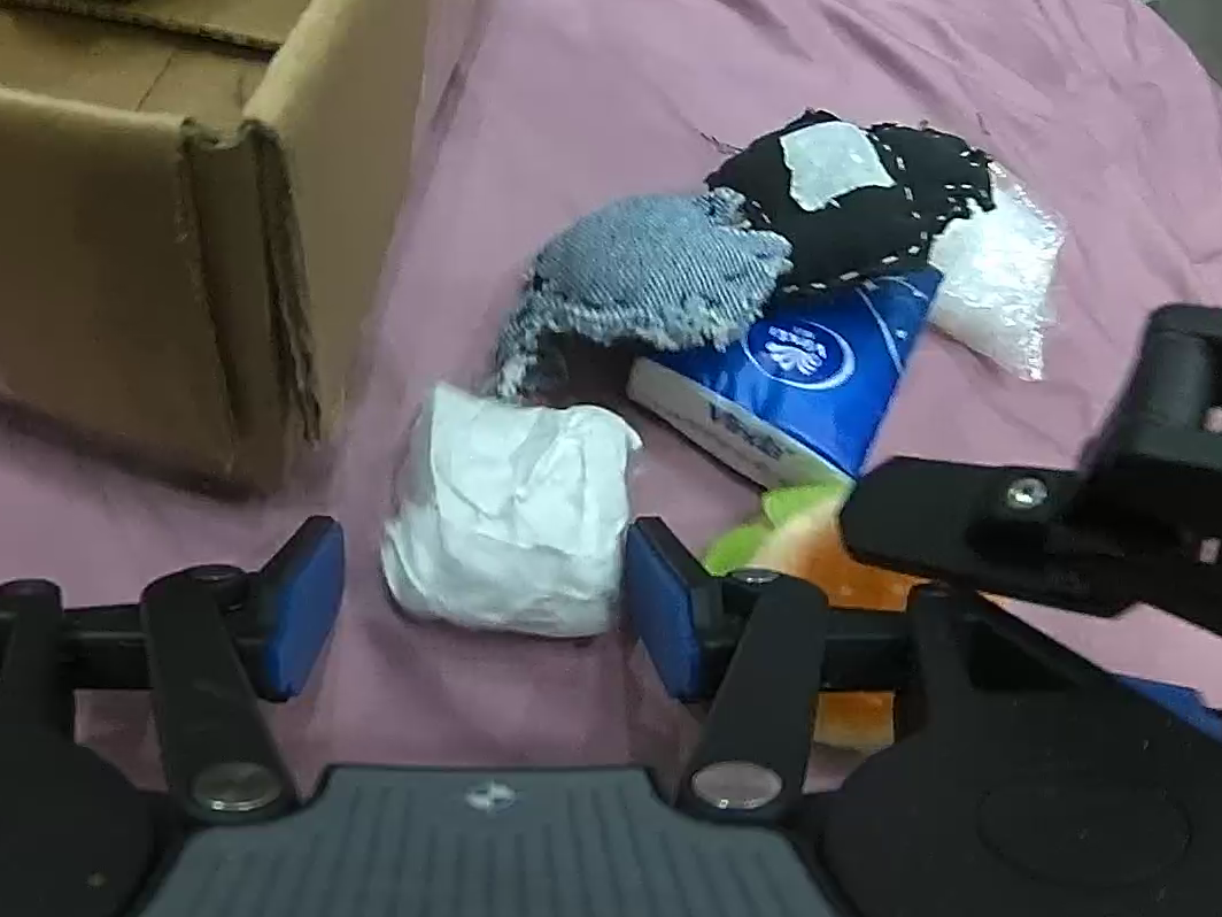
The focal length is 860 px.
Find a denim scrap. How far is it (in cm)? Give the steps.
Pixel: (658, 268)
Endpoints: (512, 311), (789, 245)
Apparent span = sqrt((789 - 512)^2 + (311 - 245)^2) = 285 px
Actual span: about 5.7 cm
Depth = focal length * actual span / apparent span = 860 * 5.7 / 285 = 17.2 cm
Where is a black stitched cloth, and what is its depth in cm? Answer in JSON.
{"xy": [869, 232], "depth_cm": 16.1}
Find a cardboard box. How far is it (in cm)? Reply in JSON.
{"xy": [136, 232], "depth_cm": 8.8}
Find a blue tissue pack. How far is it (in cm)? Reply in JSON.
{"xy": [793, 402], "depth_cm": 15.9}
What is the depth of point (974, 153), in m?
0.175
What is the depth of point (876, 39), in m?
0.262
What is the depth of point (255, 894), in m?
0.047
